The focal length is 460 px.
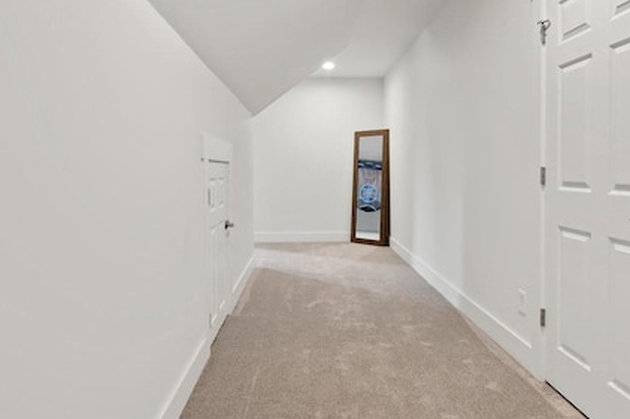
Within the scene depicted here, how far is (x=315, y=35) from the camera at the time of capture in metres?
3.21

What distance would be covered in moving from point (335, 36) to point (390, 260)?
8.99 ft

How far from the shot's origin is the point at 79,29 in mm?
1013

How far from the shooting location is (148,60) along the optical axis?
150 centimetres

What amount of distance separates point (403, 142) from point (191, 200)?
12.2ft

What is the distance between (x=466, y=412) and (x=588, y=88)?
1401 mm

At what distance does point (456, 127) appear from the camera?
11.2 feet

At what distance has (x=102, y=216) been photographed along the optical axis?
118cm

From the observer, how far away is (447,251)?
12.2ft

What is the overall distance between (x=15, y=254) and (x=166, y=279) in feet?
3.17

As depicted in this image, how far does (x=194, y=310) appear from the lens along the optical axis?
2.22 m

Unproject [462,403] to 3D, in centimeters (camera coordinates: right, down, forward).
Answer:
(62, 81, 202)

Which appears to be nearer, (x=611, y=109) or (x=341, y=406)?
(x=611, y=109)

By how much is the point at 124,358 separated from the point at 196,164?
3.65 feet

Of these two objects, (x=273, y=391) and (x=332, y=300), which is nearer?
(x=273, y=391)

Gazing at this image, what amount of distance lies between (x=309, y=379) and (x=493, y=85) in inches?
76.1

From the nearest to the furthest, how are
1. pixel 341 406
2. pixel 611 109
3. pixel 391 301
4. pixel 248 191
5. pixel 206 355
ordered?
pixel 611 109
pixel 341 406
pixel 206 355
pixel 391 301
pixel 248 191

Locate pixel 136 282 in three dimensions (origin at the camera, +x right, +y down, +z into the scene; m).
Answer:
(-0.54, 0.22, 1.44)

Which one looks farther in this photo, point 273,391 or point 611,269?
point 273,391

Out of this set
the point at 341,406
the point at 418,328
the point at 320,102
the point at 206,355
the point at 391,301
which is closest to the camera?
the point at 341,406

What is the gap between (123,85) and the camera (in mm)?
1289

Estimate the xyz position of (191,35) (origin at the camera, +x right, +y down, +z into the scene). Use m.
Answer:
(-0.52, -0.74, 1.92)

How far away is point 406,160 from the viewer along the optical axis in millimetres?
5288
